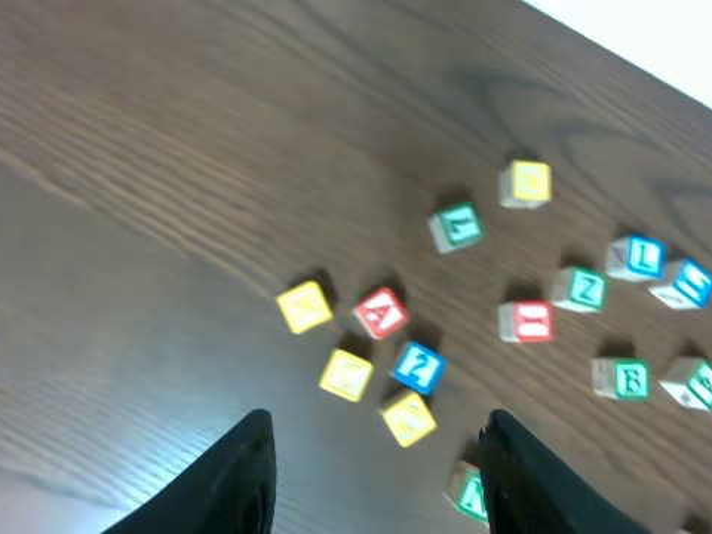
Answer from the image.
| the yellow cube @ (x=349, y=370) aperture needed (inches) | 1.2 |
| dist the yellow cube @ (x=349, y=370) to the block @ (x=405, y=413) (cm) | 5.2 |
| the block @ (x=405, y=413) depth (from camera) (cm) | 35.5 |
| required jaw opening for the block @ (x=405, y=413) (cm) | 3.1 |
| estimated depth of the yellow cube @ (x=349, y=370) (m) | 0.354 |
